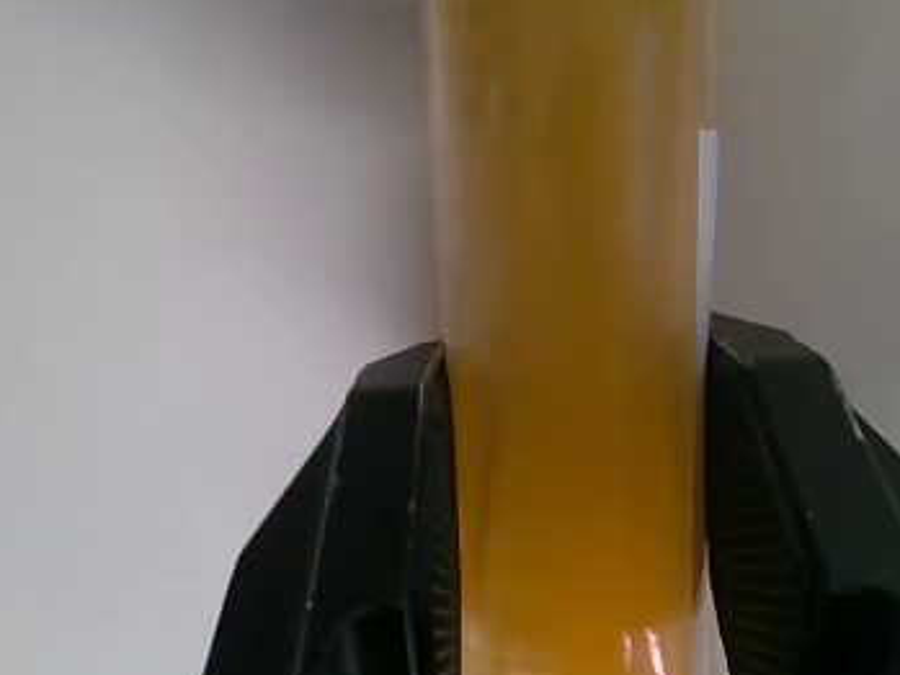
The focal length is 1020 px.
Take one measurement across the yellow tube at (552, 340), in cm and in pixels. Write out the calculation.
Physical span: about 2.2 cm
Edges: (446, 342), (701, 338)
Span in the image = sqrt((701 - 446)^2 + (342 - 338)^2) = 255 px
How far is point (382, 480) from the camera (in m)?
0.074
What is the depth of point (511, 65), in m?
0.082
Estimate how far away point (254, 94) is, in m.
0.116
